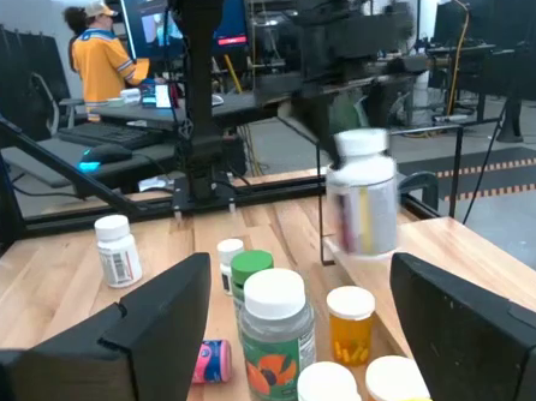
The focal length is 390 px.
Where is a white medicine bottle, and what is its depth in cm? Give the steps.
Location: (123, 271)
Edges: (109, 217), (126, 285)
Apparent size = sqrt((126 - 109)^2 + (285 - 217)^2) = 70 px
Real size ≈ 9.9 cm
Distance = focal length * real size / apparent size = 390 * 9.9 / 70 = 55.2 cm
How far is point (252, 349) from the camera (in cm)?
31.4
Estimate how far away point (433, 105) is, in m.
4.138
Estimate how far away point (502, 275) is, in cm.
42.3
